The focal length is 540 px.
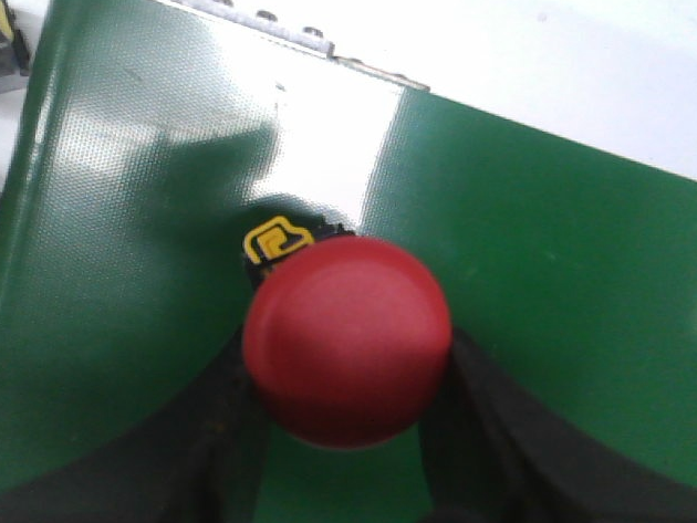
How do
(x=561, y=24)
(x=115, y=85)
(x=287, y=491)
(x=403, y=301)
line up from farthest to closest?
(x=561, y=24)
(x=287, y=491)
(x=115, y=85)
(x=403, y=301)

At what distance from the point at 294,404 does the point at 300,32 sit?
11.2cm

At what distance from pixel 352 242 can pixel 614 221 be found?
12.8 cm

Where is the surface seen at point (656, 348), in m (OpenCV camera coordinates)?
(0.115, 0.032, 0.206)

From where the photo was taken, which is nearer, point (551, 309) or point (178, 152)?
point (178, 152)

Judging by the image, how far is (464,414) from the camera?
0.314 ft

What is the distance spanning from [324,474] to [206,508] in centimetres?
12.0

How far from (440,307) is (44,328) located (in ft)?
0.39

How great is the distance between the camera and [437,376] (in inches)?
4.16

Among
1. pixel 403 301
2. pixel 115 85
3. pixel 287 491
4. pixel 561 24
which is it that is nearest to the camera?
pixel 403 301

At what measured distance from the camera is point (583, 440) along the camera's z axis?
0.08m

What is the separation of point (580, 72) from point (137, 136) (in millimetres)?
198

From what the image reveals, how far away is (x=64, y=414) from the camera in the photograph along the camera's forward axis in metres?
0.16

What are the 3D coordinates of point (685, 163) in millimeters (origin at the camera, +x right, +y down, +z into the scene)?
(165, -48, 266)

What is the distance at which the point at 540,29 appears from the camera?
0.24 m

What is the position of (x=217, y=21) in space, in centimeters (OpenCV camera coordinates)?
(-3.8, -6.9, 15.5)

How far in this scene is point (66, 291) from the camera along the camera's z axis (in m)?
0.16

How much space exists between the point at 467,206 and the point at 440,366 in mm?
88

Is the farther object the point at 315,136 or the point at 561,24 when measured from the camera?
the point at 561,24

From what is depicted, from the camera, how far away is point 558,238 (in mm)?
191

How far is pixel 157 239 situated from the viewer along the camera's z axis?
6.37 inches

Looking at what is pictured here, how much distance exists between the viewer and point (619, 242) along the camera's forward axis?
0.20m

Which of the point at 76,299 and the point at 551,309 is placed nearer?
the point at 76,299
